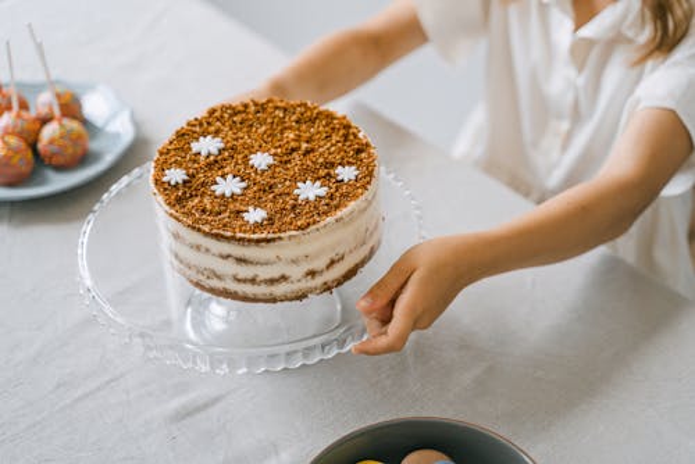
the cake at (268, 199) span across: 0.18m
estimated depth of the glass cake stand: 1.14m
